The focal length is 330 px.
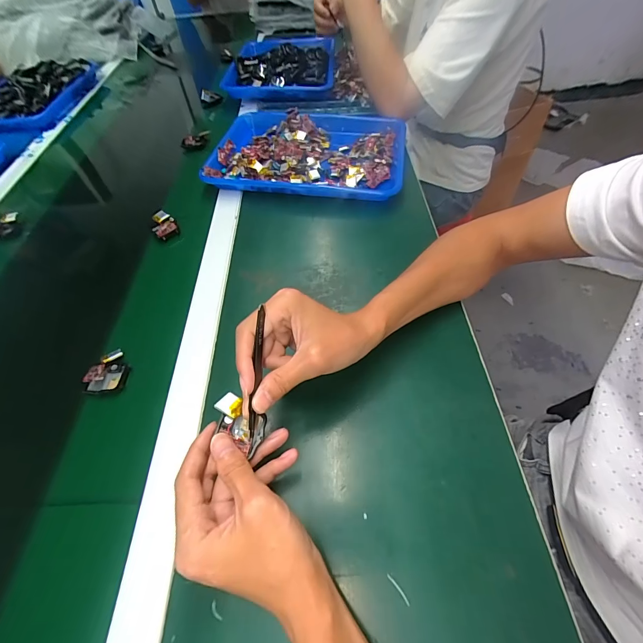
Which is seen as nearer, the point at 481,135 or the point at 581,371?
the point at 481,135

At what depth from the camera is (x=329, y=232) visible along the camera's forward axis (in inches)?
19.60

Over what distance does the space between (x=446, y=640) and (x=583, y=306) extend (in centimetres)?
130.8

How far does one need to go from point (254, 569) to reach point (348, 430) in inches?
5.59

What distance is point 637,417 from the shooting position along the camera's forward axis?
282 millimetres

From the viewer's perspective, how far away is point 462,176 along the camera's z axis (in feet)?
2.715

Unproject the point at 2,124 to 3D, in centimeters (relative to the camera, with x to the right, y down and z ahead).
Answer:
(-69.0, -42.6, 71.6)

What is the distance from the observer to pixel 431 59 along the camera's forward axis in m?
0.592

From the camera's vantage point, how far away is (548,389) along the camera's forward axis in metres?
1.044

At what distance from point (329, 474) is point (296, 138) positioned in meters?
0.576

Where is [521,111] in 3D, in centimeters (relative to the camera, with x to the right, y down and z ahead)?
(69.8, -73.1, 115.3)

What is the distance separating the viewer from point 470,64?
58.3 centimetres

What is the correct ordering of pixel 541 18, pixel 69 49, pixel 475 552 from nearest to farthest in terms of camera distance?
pixel 475 552 < pixel 541 18 < pixel 69 49

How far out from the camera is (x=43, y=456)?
0.950m

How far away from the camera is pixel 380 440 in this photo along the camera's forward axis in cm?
31.7

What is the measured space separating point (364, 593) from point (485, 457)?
155mm

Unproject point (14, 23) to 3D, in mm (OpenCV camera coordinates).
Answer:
(-813, -789, 877)

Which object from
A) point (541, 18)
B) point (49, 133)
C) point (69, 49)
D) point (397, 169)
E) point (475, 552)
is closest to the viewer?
point (475, 552)

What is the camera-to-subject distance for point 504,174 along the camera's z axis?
1337mm

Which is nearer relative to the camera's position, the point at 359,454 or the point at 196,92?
the point at 359,454

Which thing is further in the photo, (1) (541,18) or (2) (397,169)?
(1) (541,18)

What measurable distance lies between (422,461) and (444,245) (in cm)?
23.7

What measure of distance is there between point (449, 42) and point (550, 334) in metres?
1.035
